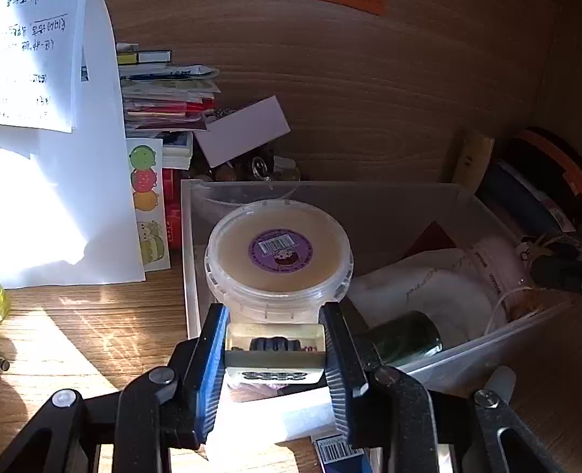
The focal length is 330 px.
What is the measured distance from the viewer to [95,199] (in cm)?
19.1

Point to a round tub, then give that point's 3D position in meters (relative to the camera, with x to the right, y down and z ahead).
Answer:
[278,257], at (-0.005, 0.009, 0.150)

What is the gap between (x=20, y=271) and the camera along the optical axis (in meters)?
0.20

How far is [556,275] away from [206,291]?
0.20 metres

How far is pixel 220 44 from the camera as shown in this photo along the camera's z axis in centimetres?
26.6

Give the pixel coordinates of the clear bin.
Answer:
[482,349]

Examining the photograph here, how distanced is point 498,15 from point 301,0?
283 mm

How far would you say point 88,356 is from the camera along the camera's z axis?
0.18 meters

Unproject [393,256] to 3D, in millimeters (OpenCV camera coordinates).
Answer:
(99, 19, 311)

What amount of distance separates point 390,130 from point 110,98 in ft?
1.06

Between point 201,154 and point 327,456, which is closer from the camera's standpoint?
point 327,456

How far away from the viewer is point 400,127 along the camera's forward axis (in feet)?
1.25

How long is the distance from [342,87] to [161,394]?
1.110 feet

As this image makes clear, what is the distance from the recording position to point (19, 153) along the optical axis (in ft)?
0.50

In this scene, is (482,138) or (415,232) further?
(482,138)

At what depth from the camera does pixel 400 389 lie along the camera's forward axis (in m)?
0.07

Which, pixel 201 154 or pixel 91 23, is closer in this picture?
pixel 91 23

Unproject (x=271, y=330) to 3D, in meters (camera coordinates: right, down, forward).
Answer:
(-0.007, 0.036, 0.123)

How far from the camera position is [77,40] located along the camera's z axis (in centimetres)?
9.5
